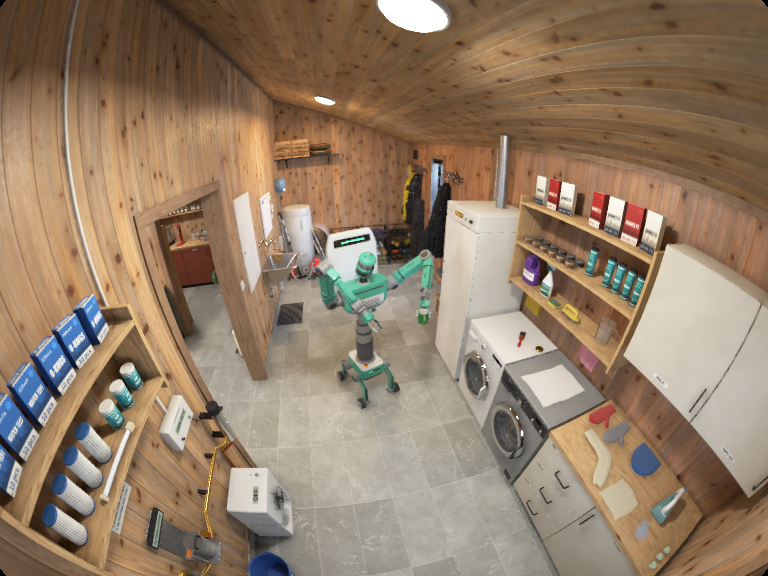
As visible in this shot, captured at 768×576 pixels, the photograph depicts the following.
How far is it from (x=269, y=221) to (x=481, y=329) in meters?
3.245

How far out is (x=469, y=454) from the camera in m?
2.089

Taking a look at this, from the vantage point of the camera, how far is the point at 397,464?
2049mm

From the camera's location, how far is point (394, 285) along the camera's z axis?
94.79 inches

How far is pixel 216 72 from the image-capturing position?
5.266ft

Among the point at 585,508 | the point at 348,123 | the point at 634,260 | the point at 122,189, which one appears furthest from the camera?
the point at 348,123

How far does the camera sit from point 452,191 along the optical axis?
372.2 cm

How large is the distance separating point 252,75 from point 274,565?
4646 millimetres

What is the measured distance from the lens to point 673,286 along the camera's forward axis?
793 millimetres

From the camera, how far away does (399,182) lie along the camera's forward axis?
539.4 cm

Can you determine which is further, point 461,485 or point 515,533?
point 461,485

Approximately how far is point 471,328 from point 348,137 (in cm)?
419.0

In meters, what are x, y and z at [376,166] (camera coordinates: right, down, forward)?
(-0.144, -2.329, 5.158)

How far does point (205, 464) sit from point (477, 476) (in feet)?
6.483

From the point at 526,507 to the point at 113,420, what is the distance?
2428 mm

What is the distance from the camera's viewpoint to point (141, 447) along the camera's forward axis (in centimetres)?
72.3

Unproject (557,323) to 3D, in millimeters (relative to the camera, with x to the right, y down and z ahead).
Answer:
(1418, 290, 2036)

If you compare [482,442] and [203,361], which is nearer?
[482,442]

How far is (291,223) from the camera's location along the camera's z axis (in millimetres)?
4792

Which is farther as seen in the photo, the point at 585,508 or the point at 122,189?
the point at 585,508

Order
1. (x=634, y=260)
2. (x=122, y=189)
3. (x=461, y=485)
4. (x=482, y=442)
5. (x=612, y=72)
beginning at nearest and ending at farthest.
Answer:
(x=612, y=72) → (x=122, y=189) → (x=634, y=260) → (x=461, y=485) → (x=482, y=442)

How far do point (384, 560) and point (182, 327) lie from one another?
12.584 feet

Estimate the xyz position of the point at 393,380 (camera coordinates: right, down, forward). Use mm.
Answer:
(92, 896, 2677)
